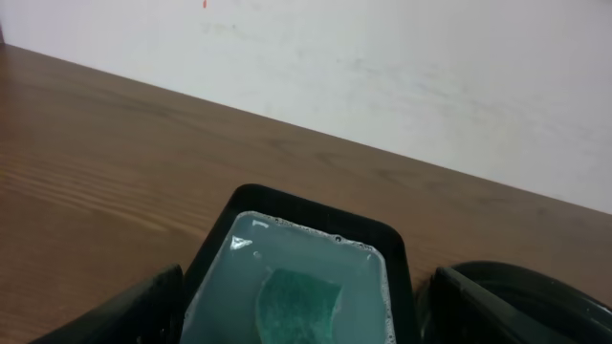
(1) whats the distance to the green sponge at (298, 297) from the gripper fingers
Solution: 0.170 metres
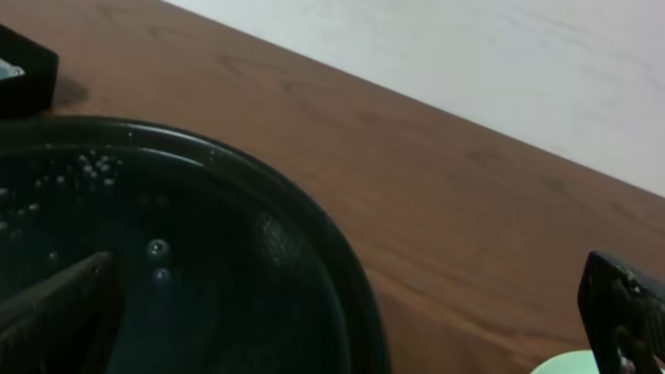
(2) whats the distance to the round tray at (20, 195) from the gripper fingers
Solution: 0.310 metres
